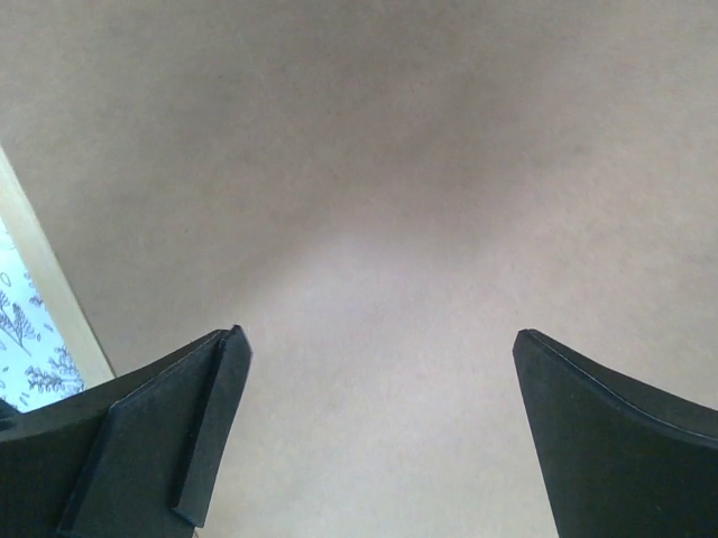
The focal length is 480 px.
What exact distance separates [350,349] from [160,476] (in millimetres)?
152

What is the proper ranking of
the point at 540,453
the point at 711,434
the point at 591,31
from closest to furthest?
the point at 711,434 → the point at 540,453 → the point at 591,31

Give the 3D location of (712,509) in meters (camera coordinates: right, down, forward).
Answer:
(0.045, 0.031, 0.058)

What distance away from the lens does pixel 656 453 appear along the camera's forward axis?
70 millimetres

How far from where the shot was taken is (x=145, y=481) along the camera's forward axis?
0.091 m

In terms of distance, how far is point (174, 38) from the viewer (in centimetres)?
19.9

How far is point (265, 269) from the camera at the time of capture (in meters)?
0.232

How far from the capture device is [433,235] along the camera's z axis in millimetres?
227

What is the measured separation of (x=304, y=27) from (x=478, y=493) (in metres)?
0.263

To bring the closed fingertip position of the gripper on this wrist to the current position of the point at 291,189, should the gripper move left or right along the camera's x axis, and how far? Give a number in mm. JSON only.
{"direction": "left", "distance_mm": 36}

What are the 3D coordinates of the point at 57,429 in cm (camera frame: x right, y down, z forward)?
(-4.4, 2.3, 7.1)

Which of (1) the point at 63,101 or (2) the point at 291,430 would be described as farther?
(2) the point at 291,430

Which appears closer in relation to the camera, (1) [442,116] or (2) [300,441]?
(1) [442,116]

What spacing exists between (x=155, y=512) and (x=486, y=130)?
0.186 m

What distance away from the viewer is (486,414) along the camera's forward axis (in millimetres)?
259

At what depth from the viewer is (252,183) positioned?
0.219 m

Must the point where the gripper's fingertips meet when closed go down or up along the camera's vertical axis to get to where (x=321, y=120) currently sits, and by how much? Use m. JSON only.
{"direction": "up", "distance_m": 0.084}

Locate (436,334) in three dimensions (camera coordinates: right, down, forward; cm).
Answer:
(4.0, 3.3, 24.2)

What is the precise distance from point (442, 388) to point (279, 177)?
13.6 cm

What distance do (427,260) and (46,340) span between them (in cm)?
19.3

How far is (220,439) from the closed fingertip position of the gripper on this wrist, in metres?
0.053

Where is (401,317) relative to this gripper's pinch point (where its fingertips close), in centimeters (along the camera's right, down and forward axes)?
(1.5, 0.4, 9.1)

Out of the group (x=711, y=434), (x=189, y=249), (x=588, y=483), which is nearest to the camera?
(x=711, y=434)

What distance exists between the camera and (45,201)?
0.718 feet

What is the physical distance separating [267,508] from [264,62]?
23.8 centimetres

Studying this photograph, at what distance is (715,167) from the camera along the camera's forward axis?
0.216 m

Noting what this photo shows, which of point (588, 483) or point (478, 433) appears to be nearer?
point (588, 483)
